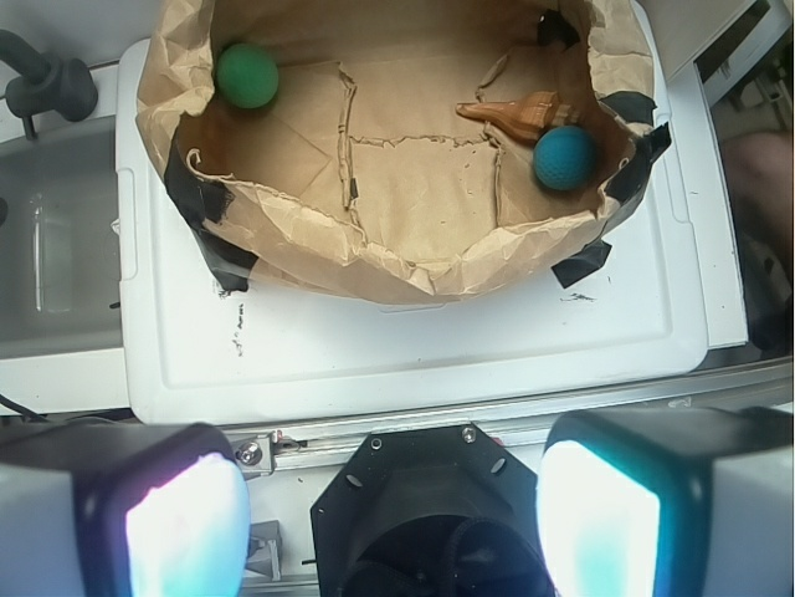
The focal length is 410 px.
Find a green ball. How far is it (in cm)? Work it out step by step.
Location: (246, 75)
Opposite edges: (247, 44), (247, 108)
Span in pixels = 108 − 44 = 64 px
True span ≈ 4.1 cm
Depth = focal length × true span ÷ span in pixels = 410 × 4.1 ÷ 64 = 26.3 cm
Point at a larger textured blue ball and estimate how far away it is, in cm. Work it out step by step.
Location: (565, 157)
Opposite edges: (564, 126), (564, 190)
Span in pixels = 190 − 126 = 64 px
True span ≈ 4.1 cm
Depth = focal length × true span ÷ span in pixels = 410 × 4.1 ÷ 64 = 26.3 cm
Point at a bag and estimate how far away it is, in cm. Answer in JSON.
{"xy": [410, 266], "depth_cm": 15.4}
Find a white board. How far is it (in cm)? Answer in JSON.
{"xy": [374, 350], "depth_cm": 27.8}
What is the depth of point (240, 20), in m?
0.252
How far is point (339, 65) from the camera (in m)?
0.291
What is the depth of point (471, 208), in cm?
28.2
